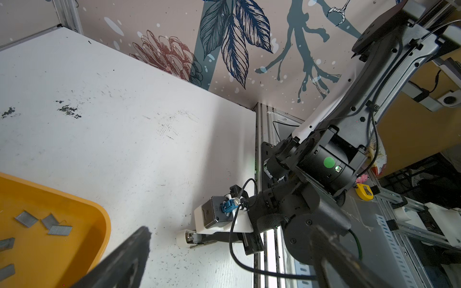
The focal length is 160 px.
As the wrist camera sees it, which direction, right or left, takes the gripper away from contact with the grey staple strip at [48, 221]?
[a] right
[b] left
a
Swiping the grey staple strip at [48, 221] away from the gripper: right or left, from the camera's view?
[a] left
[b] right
a
